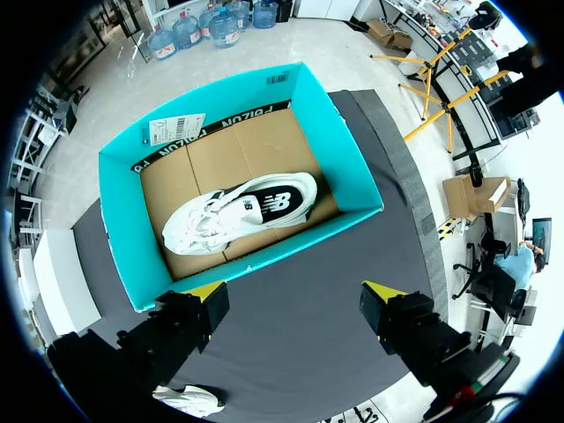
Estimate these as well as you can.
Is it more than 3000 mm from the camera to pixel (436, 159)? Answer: No.
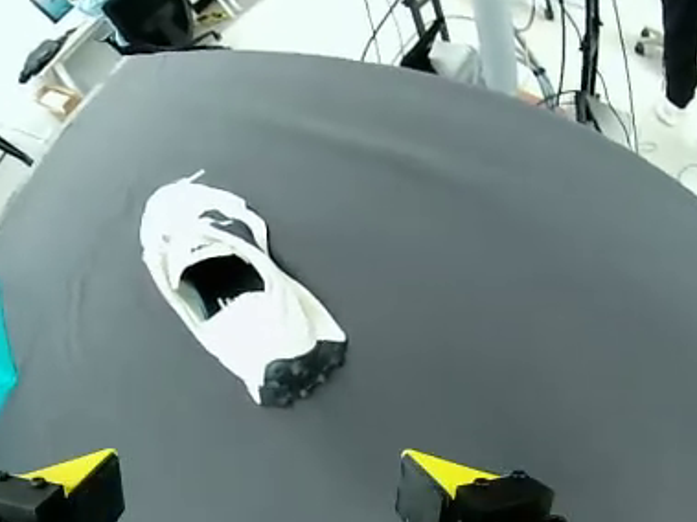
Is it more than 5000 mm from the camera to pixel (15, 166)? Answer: No.
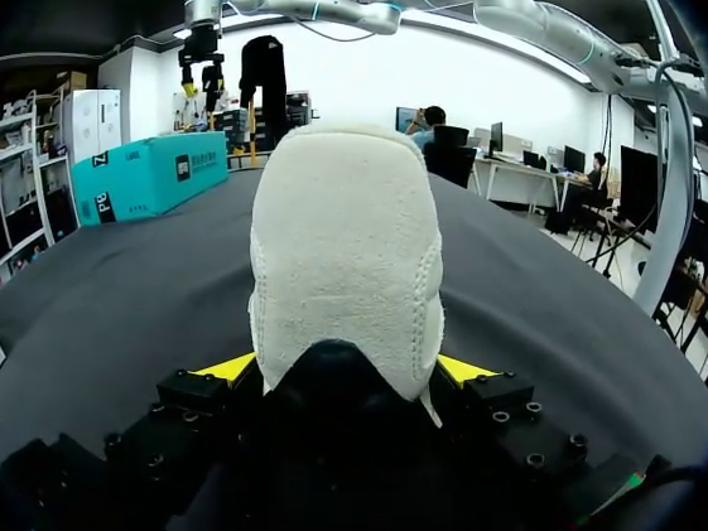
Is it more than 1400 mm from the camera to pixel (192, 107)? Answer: Yes.
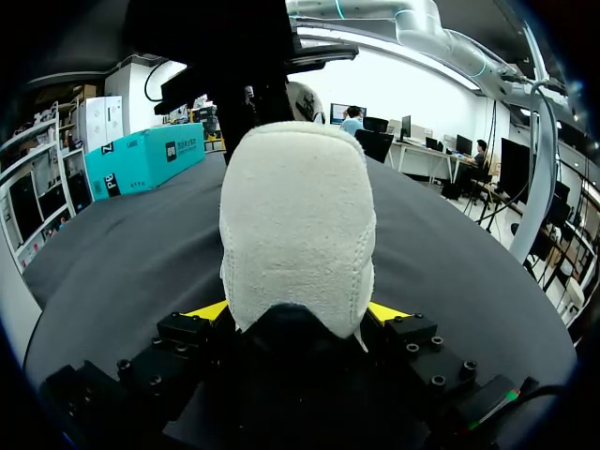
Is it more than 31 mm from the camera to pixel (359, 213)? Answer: Yes.
